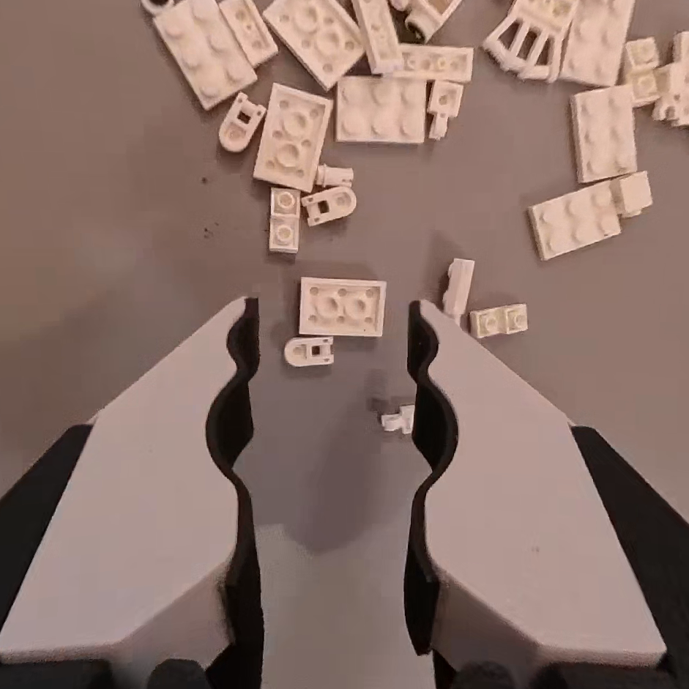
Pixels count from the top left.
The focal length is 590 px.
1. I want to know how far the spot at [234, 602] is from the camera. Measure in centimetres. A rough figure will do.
7
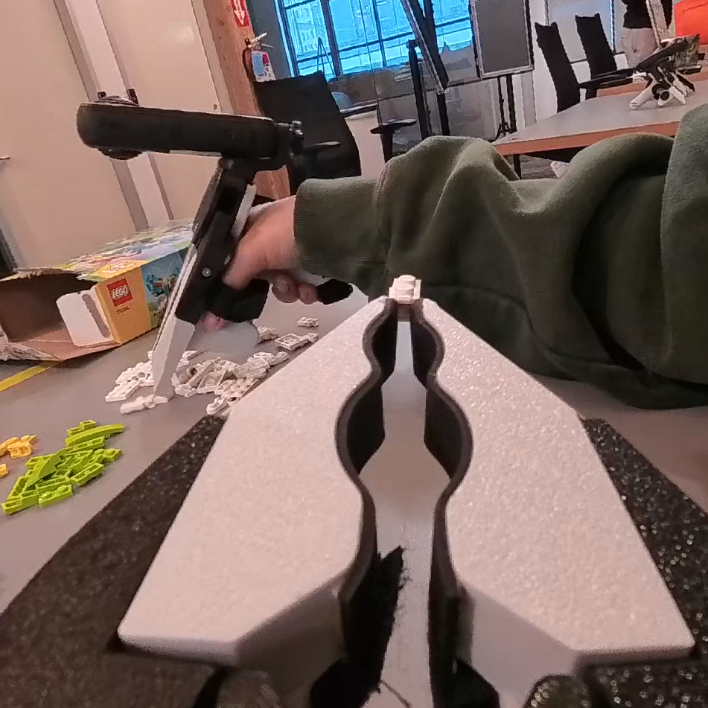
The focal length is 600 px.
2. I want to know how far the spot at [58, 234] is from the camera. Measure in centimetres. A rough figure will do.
421
